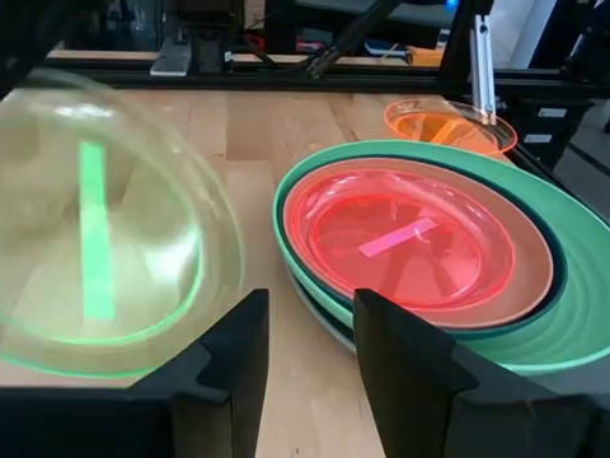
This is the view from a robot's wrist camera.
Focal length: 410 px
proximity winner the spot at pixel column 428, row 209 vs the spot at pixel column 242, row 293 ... The spot at pixel column 242, row 293.
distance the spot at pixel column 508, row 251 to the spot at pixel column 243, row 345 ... 29.0 centimeters.
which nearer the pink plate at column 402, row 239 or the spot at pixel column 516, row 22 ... The pink plate at column 402, row 239.
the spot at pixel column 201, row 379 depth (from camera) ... 5.9 centimeters.
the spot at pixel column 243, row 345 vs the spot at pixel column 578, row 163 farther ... The spot at pixel column 578, row 163.
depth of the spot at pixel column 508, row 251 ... 31.3 centimeters.
